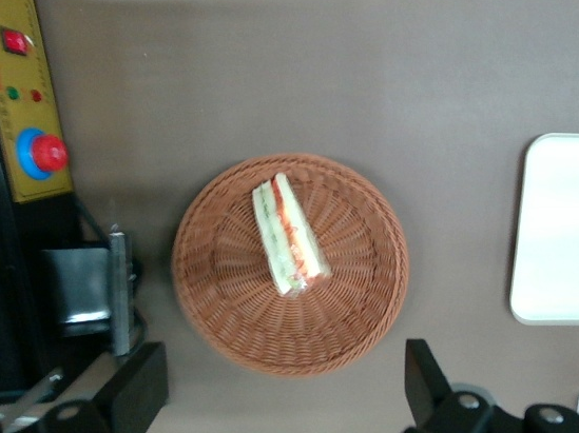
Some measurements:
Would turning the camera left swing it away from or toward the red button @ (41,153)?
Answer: toward
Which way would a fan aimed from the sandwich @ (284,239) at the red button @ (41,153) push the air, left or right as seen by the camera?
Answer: left
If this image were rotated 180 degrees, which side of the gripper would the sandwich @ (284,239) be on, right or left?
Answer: right
